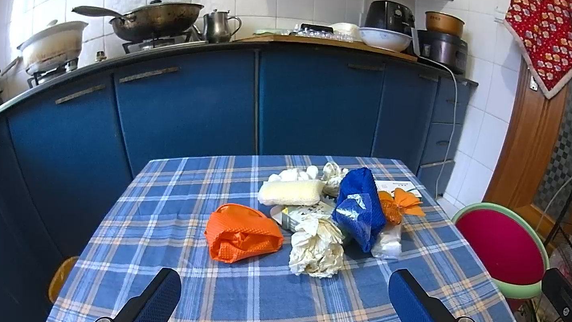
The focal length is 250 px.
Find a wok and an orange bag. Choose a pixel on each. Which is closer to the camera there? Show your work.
Wok: at (155, 20), depth: about 51.5 cm
Orange bag: at (237, 231), depth: about 26.4 cm
Comparison: 26.4 < 51.5
Answer: orange bag
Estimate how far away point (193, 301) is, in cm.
22.7
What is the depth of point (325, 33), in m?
0.733
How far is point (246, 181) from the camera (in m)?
0.425
